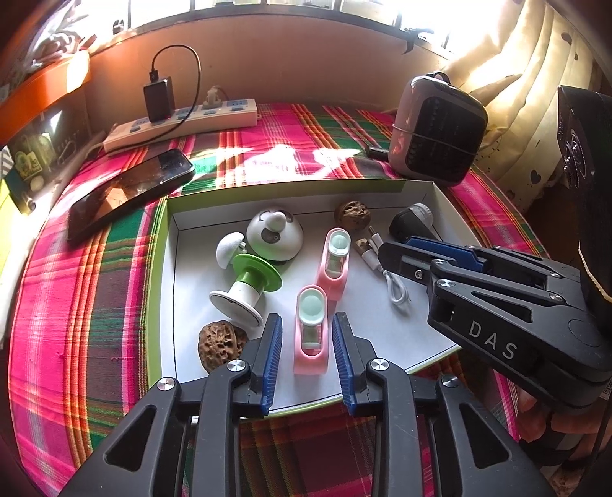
(1) A scan reads the image's pixels row by row starting from the top. Which does it reach first, the pink clip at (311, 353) or the power strip? Answer in JSON.
Solution: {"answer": "the power strip"}
(2) The gripper is over the walnut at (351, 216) and must go to the power strip. Which way across the image should it move, left or right? Answer in JSON.
Solution: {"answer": "left"}
(3) To focus on the walnut instead of the pink clip, should a photographer set the lens nearer or farther? Answer in JSON.
Solution: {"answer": "farther"}
(4) If this photo were rotated a full 360 degrees, would the walnut end up to the right or left of the power strip? Answer in JSON.
Solution: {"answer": "right"}
(5) With only the camera's flash as light, would the power strip receive more flash light than the pink clip? Answer in JSON.
Solution: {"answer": "no"}
